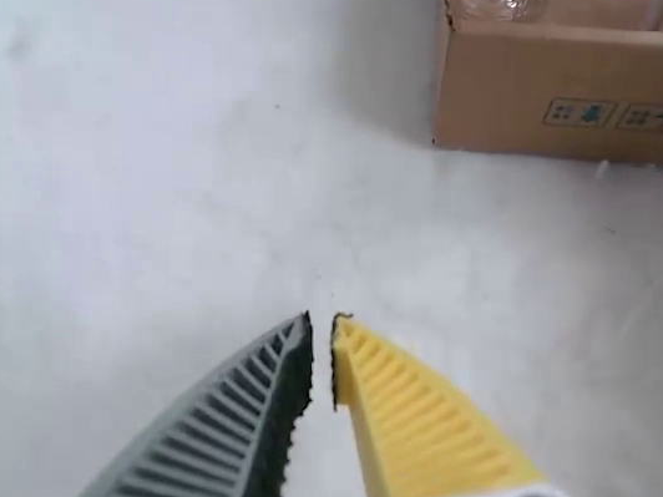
Prompt: How far does the matte white table at 138,156 lie from the point of view of this shot? In centimetres, please. Leave out the unit.
Response: 21.4

Prompt: Could you estimate how far the spot at 453,248 is from the camera? In centimetres, please. Leave out the unit.
Response: 18.3

Prompt: I want to know how far the spot at 201,350 is from the camera. In centimetres, please. Leave out the unit.
Response: 17.6

Prompt: How far away does the spot at 438,31 sit from the point where this was shot? In centimetres, please. Leave out the unit.
Response: 21.0

Prompt: I'm wondering how far the matte white table at 138,156 is from the spot at 353,156. In centimetres, please. Leave out the unit.
Response: 8.1

